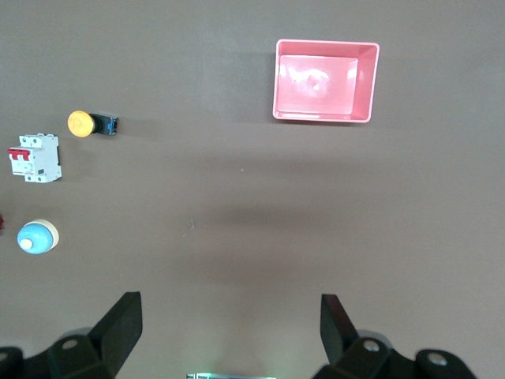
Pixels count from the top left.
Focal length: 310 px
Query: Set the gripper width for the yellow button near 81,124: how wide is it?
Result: 0.040m.
